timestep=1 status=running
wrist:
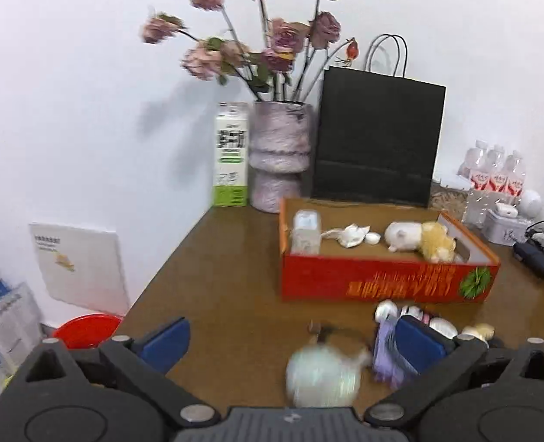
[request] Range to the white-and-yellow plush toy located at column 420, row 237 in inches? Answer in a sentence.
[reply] The distance from the camera to the white-and-yellow plush toy located at column 420, row 237 is 21.1 inches.
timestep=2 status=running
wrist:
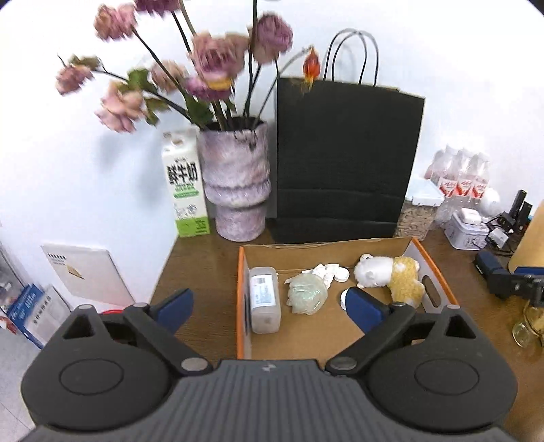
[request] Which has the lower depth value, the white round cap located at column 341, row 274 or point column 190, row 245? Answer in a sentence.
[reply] In this photo, of the white round cap located at column 341, row 274 and point column 190, row 245, the one closer to the camera is the white round cap located at column 341, row 274.
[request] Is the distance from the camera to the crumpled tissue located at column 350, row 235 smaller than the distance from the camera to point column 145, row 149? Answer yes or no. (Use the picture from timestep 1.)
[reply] yes
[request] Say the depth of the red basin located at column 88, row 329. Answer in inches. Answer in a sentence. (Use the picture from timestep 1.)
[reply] The distance between the camera and the red basin located at column 88, row 329 comes out to 37.3 inches.
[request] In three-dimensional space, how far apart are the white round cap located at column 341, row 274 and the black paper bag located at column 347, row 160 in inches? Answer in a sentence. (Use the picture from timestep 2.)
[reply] A string stretched from the white round cap located at column 341, row 274 to the black paper bag located at column 347, row 160 would measure 8.0 inches.
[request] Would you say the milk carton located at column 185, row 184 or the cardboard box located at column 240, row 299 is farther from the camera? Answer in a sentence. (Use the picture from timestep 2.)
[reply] Between the milk carton located at column 185, row 184 and the cardboard box located at column 240, row 299, the one lying at greater depth is the milk carton.
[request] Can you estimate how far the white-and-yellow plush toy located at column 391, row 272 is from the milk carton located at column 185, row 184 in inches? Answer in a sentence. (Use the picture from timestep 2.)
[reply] The 3D distance between the milk carton located at column 185, row 184 and the white-and-yellow plush toy located at column 391, row 272 comes to 16.3 inches.
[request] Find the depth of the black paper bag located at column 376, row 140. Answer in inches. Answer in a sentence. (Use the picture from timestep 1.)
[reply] The depth at the black paper bag located at column 376, row 140 is 24.5 inches.
